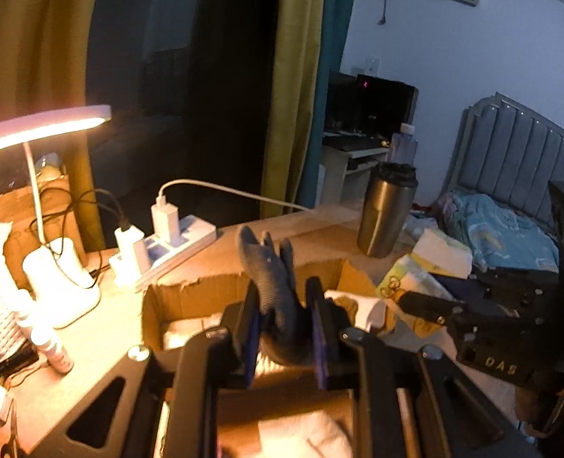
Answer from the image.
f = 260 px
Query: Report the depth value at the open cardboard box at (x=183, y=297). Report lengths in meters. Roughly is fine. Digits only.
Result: 0.28
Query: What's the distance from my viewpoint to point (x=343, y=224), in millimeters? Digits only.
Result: 558
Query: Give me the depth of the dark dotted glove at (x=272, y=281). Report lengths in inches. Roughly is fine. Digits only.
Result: 4
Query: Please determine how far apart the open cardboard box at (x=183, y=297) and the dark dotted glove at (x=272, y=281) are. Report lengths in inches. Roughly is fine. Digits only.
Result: 9
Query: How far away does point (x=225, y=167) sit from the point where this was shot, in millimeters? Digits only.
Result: 1030
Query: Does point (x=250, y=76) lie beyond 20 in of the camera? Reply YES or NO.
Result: YES
